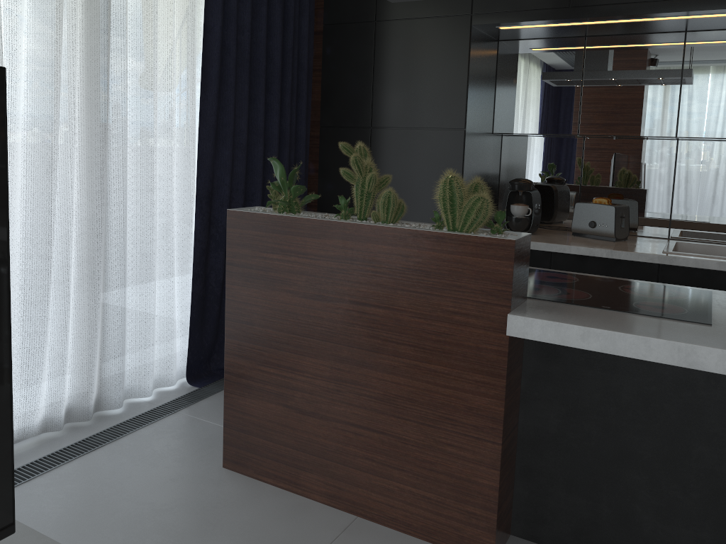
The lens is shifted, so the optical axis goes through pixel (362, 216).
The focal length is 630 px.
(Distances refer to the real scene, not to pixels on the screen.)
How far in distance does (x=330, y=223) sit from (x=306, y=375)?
528 millimetres

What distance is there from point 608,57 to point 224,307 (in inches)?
97.6

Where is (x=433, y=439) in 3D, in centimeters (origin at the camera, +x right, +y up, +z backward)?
(21, -68, -189)

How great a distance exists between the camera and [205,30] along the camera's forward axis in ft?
9.77

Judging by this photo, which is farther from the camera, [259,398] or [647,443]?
[259,398]

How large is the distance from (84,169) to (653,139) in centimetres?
295

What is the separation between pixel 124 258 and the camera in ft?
8.95

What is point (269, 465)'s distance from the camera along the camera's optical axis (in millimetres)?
2212

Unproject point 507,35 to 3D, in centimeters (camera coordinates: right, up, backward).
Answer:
(81, 102, -353)

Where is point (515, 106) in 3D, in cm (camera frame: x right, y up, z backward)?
(90, 65, -369)

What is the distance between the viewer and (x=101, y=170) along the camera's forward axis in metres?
2.56

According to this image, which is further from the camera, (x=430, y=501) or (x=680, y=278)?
(x=680, y=278)

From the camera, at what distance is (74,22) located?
2.42 meters

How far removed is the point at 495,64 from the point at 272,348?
232 cm

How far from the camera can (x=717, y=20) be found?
2957 mm

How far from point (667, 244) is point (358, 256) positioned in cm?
204

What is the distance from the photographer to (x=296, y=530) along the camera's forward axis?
6.42ft

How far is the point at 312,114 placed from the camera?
3832mm

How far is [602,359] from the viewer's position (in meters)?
1.81

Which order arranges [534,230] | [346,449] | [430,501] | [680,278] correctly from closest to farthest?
[430,501]
[346,449]
[680,278]
[534,230]

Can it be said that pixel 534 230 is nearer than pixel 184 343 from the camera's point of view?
No

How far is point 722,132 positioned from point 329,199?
7.07ft

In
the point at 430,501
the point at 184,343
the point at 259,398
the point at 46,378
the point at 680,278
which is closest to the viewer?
the point at 430,501
